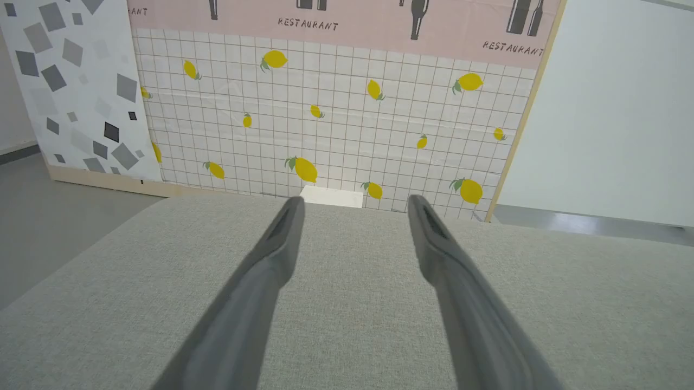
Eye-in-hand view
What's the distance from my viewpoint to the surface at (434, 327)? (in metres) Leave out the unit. 0.243
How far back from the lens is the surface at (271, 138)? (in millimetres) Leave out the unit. 915
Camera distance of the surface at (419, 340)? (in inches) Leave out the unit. 9.1
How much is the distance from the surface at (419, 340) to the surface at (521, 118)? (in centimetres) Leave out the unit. 82.1
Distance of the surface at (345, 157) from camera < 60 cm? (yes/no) No.
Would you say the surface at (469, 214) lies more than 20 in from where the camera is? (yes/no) Yes.
